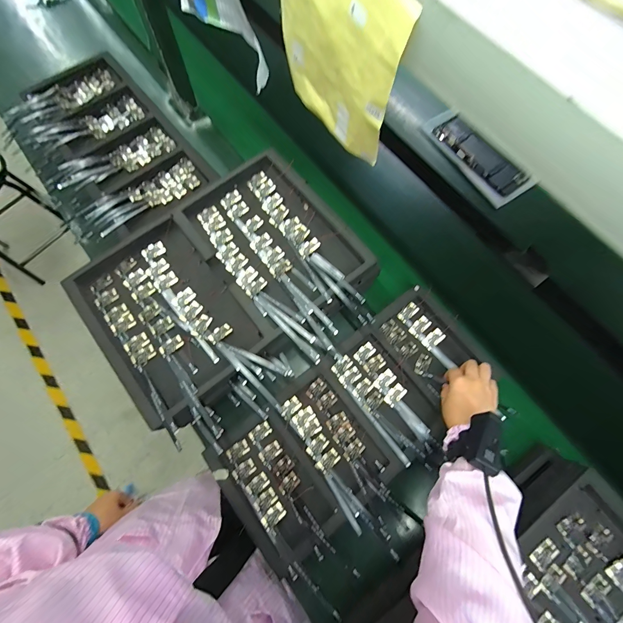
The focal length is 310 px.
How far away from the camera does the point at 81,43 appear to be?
2.718 feet

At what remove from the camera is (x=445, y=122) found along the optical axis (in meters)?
0.791

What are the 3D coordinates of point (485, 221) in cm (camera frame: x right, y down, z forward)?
(40.3, -20.9, 72.4)

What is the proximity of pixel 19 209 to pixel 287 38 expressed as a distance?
159.9cm

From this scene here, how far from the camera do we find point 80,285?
0.519 m

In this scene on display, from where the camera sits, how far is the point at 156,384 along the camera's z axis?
477mm

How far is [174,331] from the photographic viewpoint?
0.514 meters

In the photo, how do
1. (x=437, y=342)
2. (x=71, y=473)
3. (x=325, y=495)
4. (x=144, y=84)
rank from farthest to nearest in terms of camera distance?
(x=71, y=473)
(x=144, y=84)
(x=437, y=342)
(x=325, y=495)

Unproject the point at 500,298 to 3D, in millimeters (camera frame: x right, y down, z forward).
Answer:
(457, -30, 756)

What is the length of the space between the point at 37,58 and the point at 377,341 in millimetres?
1183

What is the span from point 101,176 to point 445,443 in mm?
806

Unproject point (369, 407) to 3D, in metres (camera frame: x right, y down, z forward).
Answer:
(0.102, 0.168, 0.548)

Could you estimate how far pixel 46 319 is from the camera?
53.96 inches

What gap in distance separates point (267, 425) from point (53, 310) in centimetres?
137.4

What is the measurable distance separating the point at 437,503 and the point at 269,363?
0.924 ft

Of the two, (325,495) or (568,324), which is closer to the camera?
(325,495)

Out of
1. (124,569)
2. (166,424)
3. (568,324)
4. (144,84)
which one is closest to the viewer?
(124,569)

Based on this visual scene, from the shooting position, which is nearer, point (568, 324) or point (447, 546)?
point (447, 546)

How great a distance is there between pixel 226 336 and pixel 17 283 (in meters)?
1.478

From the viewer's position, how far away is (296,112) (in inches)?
29.58

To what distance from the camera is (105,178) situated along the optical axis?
0.652 meters

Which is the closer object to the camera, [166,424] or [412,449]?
[166,424]

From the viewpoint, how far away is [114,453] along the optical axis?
4.025 ft
